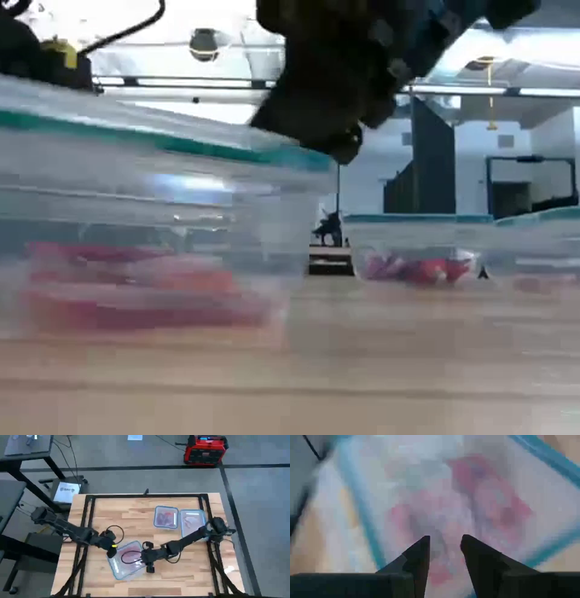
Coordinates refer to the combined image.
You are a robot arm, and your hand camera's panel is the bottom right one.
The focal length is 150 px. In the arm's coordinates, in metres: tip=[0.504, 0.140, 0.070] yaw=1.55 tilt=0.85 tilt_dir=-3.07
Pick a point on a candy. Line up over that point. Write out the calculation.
Candy: at (480, 494)
Going straight down, the gripper lands at: (448, 561)
Offset right in the image: about 0.047 m
Offset up in the image: about 0.090 m
Image right, in the arm's axes = (cos(yaw), sin(yaw)) = (cos(1.55), sin(1.55)) = (0.021, 1.000)
Image up, in the arm's axes = (-sin(yaw), cos(yaw)) = (-1.000, 0.021)
Move = offset right * image right + offset up * image up = 0.047 * (0.021, 1.000) + 0.090 * (-1.000, 0.021) = (-0.089, 0.049) m
Target = tip + move = (0.504, 0.140) + (-0.089, 0.049) = (0.415, 0.189) m
Distance to move = sqrt((-0.089)^2 + 0.049^2) = 0.102 m
Lined up before moving (within 0.02 m)? 0.102 >= 0.02, so no
